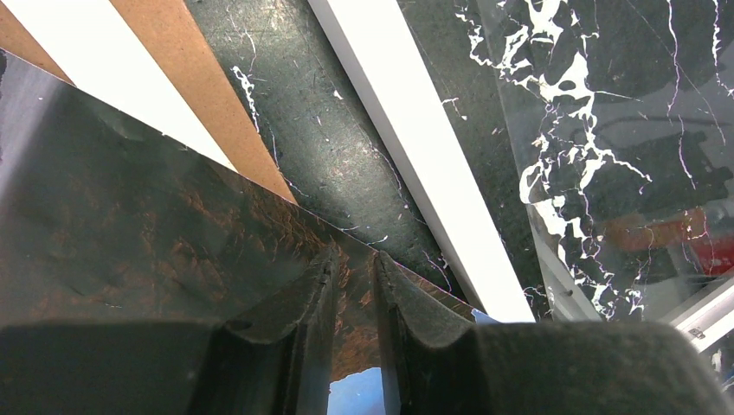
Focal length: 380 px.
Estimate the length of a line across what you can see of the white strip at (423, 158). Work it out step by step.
Actual size ≈ 2.6 cm
Edges: (400, 171), (457, 141)
Apparent size = √((457 - 400)² + (171 - 141)²) = 64 px
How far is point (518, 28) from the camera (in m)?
0.162
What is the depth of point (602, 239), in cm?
21.8
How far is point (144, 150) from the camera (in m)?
0.133
